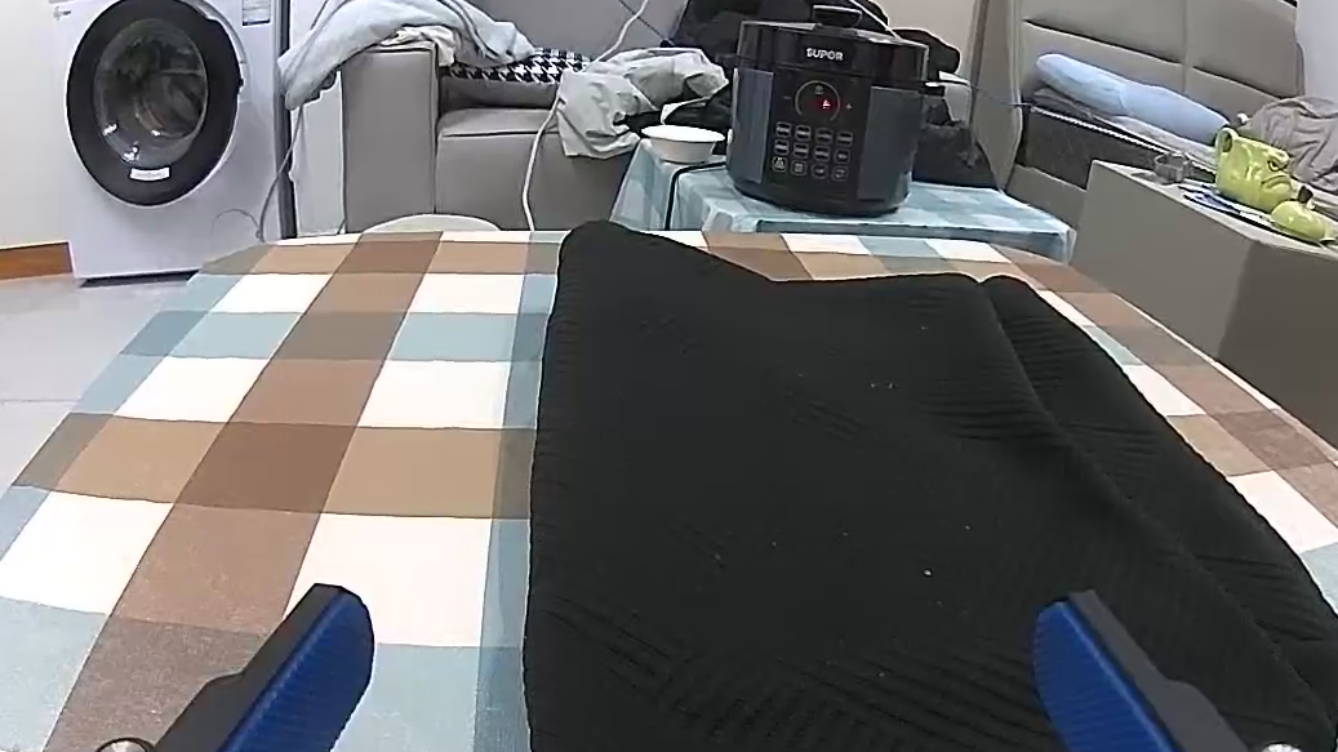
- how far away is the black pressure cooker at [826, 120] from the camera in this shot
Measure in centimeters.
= 108.9
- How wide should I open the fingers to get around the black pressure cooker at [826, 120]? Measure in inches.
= 11.2
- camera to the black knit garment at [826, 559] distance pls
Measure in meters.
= 0.274
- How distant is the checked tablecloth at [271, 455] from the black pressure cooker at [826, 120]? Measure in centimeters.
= 94.7
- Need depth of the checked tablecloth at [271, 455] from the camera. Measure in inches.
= 12.3
